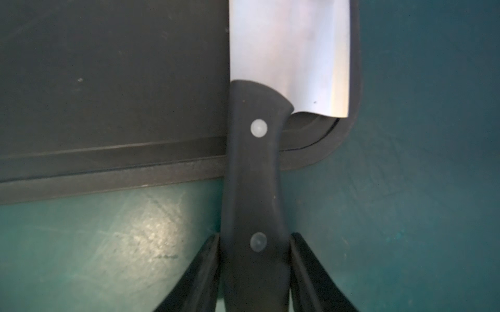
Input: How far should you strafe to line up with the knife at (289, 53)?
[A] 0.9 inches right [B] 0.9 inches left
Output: A
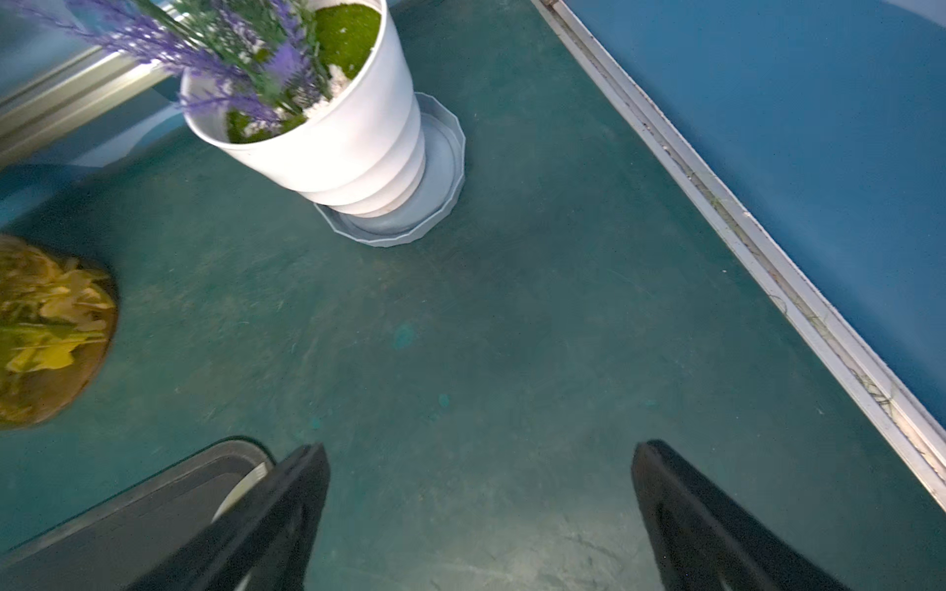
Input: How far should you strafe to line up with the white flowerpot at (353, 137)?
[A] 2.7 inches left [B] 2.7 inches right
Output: A
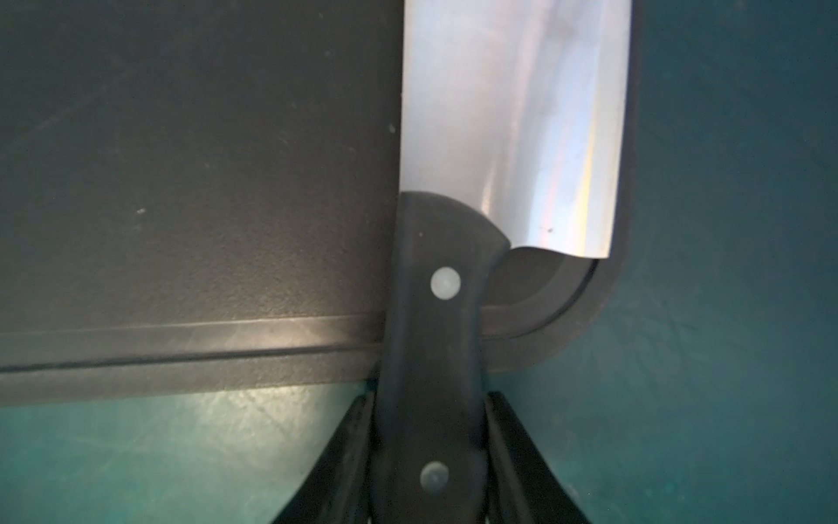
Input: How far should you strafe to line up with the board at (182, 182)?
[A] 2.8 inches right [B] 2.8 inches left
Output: B
